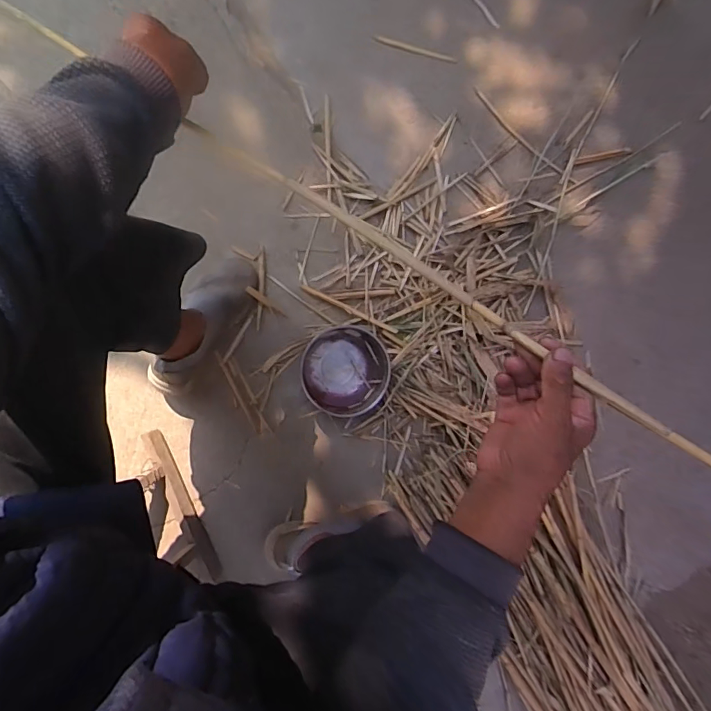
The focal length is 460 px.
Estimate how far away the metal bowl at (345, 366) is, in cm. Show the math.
Edge pixels: (345, 325), (345, 418)
True span ≈ 17.2 cm
Span in the image = 418 - 325 = 93 px
Distance from the camera = focal length * true span / span in the image = 460 * 17.2 / 93 = 85.1 cm
